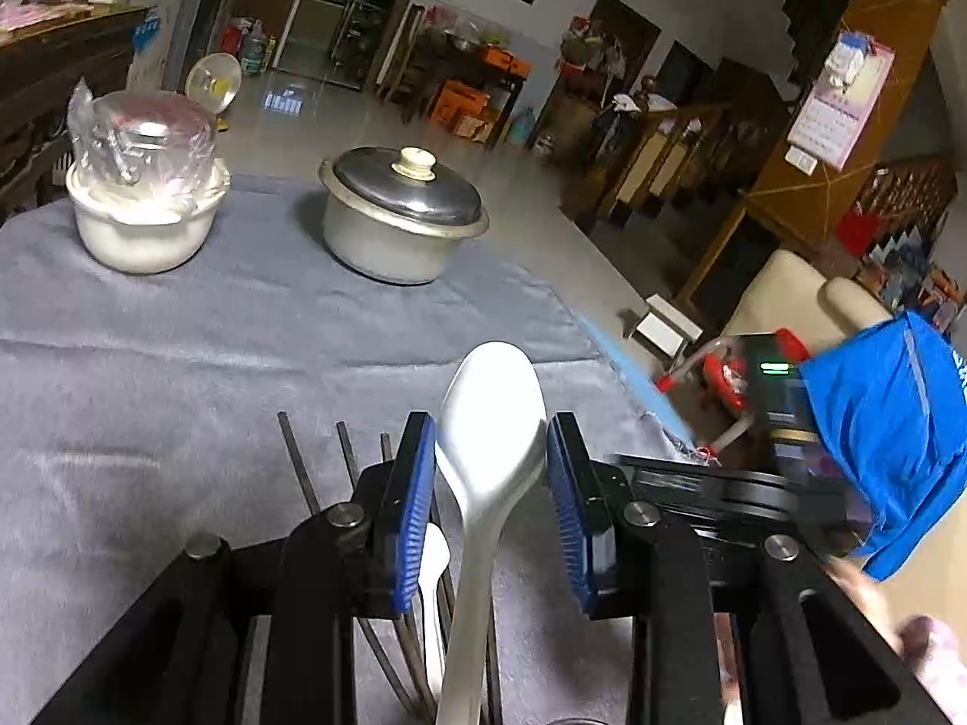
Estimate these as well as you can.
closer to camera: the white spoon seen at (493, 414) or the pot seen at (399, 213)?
The white spoon

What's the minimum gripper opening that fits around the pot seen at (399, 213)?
198 mm

